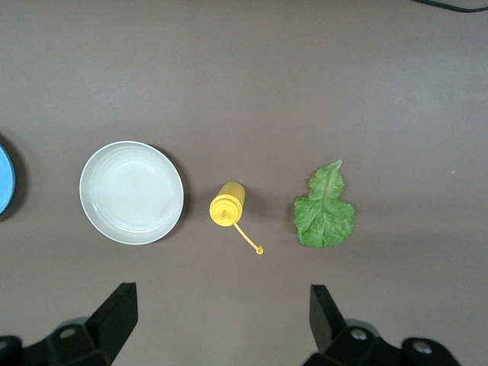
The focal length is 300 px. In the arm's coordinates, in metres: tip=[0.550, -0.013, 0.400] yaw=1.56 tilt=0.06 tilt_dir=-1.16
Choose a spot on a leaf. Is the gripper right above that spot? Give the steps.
Leaf: at (324, 221)
Where the gripper would land: (249, 186)
Offset right in the image ~ 0.139 m
Offset up in the image ~ -0.065 m
Image right, in the arm's axes = (cos(yaw), sin(yaw)) = (cos(1.56), sin(1.56)) = (0.011, 1.000)
Image up, in the arm's axes = (-sin(yaw), cos(yaw)) = (-1.000, 0.011)
Move = offset right * image right + offset up * image up = 0.139 * (0.011, 1.000) + (-0.065) * (-1.000, 0.011) = (0.067, 0.138) m
Goal = tip + move = (0.550, -0.013) + (0.067, 0.138) = (0.617, 0.125) m
Distance to move = sqrt(0.067**2 + 0.138**2) = 0.153 m
Lined up (within 0.02 m)? 0.153 >= 0.02, so no
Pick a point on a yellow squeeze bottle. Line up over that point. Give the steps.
Yellow squeeze bottle: at (227, 205)
Where the gripper would land: (249, 186)
Offset right in the image ~ -0.026 m
Offset up in the image ~ -0.005 m
Image right, in the arm's axes = (cos(yaw), sin(yaw)) = (cos(1.56), sin(1.56)) = (0.011, 1.000)
Image up, in the arm's axes = (-sin(yaw), cos(yaw)) = (-1.000, 0.011)
Move = offset right * image right + offset up * image up = -0.026 * (0.011, 1.000) + (-0.005) * (-1.000, 0.011) = (0.005, -0.026) m
Goal = tip + move = (0.550, -0.013) + (0.005, -0.026) = (0.555, -0.039) m
Distance to move = sqrt(0.005**2 + (-0.026)**2) = 0.026 m
Lined up to begin with (within 0.02 m)? 0.026 >= 0.02, so no
